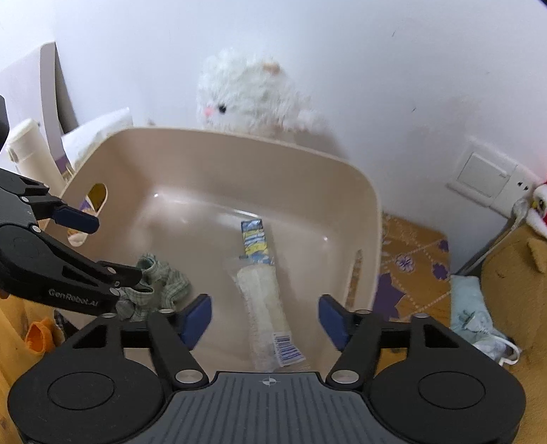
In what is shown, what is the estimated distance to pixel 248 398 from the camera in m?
0.048

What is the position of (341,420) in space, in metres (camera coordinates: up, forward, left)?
(-0.040, 0.041, -0.014)

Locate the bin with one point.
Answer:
[214, 157]

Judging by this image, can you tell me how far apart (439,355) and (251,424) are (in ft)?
0.177

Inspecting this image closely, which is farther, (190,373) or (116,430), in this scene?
(190,373)

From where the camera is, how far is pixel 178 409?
0.138 feet

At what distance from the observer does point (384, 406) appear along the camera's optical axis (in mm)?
42

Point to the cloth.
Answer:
(154, 287)

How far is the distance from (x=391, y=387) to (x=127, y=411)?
5.9 centimetres

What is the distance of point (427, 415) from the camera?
0.119 feet

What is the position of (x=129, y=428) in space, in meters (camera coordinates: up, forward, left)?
(-0.039, 0.033, 0.027)

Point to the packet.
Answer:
(262,291)

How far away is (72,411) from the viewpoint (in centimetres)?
3.2

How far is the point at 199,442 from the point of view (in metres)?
0.034

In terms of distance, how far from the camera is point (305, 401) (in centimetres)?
4.7

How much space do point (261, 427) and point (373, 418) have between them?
0.023 m

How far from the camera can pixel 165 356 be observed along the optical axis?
0.062m

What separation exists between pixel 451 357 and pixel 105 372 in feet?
0.304
